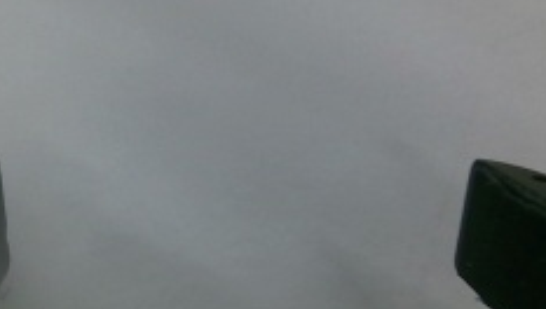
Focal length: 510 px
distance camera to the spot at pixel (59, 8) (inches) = 5.7
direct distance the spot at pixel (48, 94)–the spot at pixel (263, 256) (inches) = 2.8
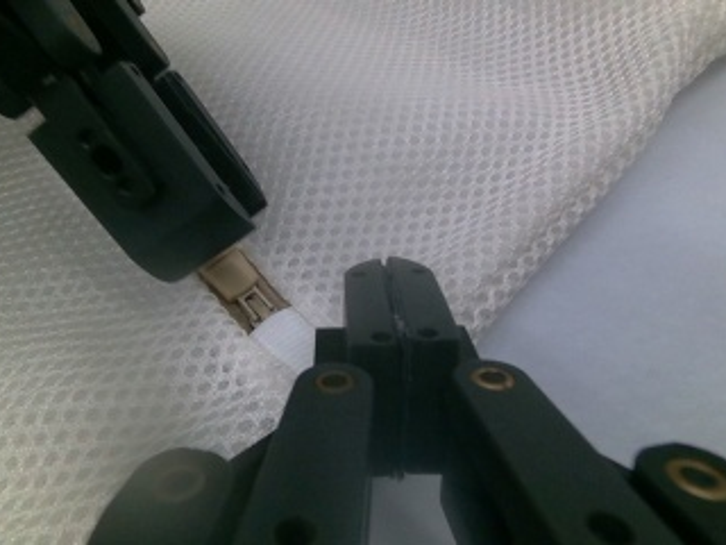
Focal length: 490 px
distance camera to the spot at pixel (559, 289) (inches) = 5.1
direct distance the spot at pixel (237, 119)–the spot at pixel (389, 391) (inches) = 4.0
